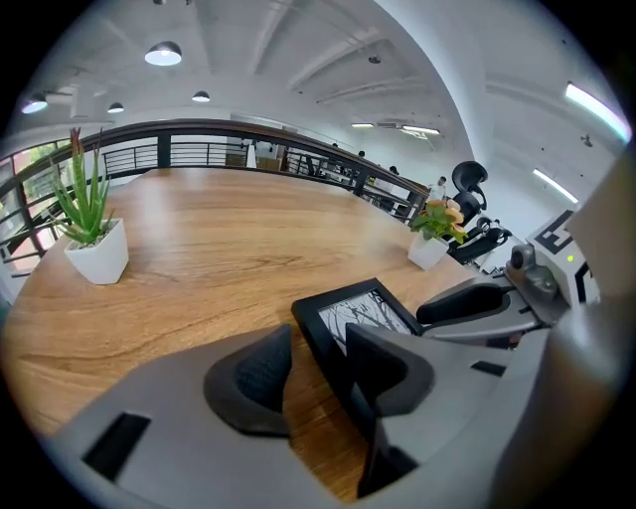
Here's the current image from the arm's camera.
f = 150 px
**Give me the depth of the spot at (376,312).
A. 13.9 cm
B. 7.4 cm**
A

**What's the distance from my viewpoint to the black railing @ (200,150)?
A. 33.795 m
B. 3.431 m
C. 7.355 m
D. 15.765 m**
B

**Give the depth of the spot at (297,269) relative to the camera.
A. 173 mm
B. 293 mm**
A

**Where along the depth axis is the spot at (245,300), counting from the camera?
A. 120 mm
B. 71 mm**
A

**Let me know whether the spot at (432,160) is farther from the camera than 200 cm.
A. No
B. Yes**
B

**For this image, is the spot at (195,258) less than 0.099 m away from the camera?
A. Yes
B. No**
B

